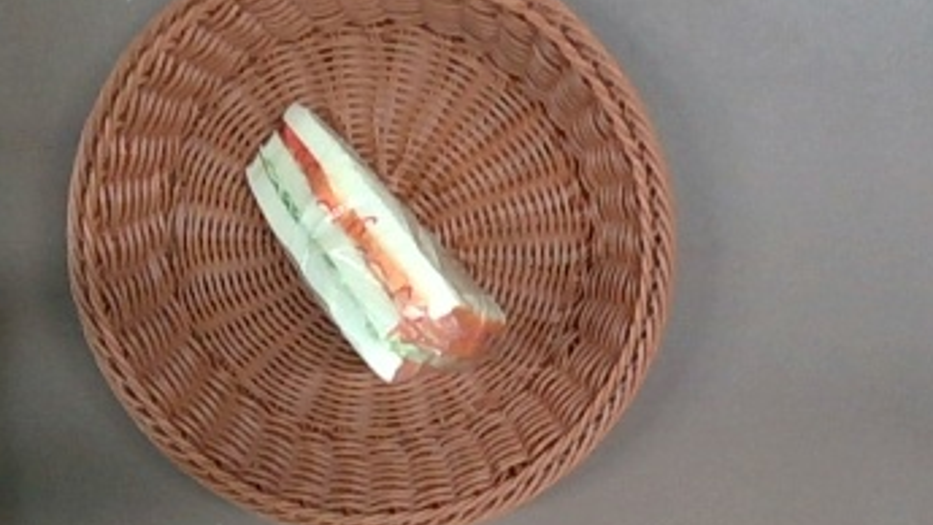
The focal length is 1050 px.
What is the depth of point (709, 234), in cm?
55.7
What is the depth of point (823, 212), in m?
0.554
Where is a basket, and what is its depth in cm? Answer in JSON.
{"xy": [163, 347], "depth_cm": 54.1}
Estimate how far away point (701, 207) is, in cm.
55.3
